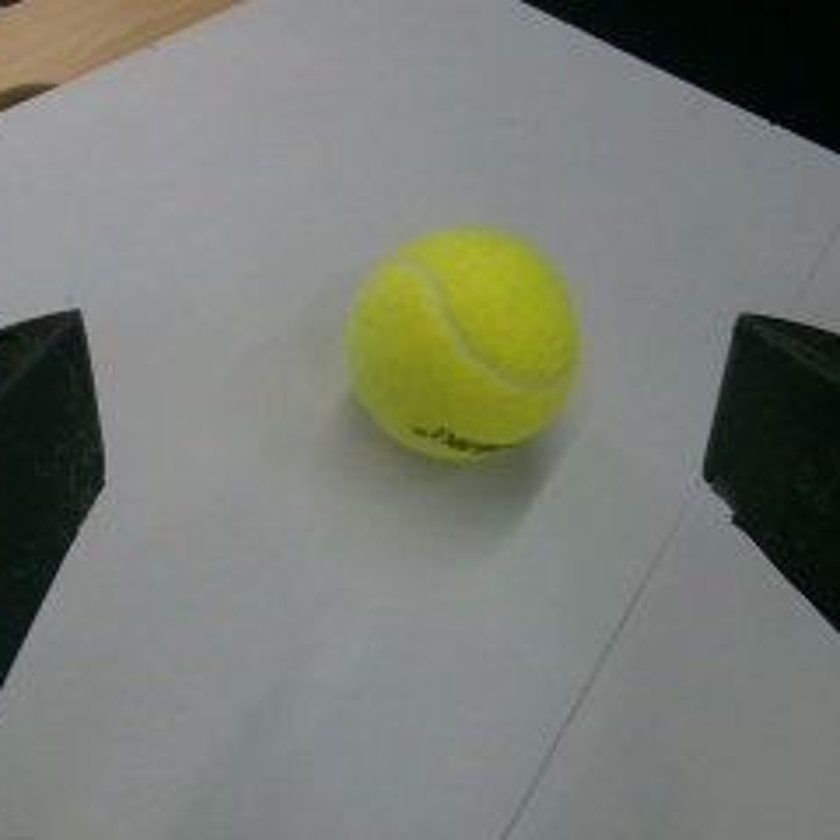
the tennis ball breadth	6.1cm
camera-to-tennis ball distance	18.9cm
